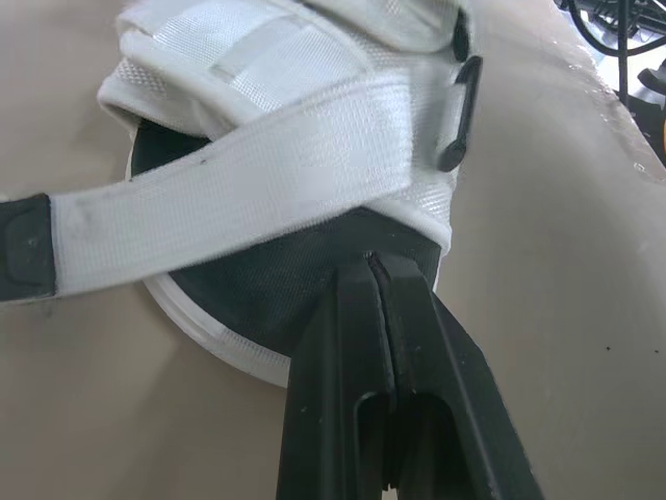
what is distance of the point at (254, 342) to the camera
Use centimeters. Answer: 9.1 centimeters.
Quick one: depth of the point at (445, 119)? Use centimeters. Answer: 13.1 centimeters.
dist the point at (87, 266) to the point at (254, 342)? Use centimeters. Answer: 4.1 centimeters.
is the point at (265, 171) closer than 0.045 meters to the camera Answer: No.
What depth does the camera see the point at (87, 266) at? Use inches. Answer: 3.6 inches.
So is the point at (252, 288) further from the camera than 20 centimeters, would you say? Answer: No.
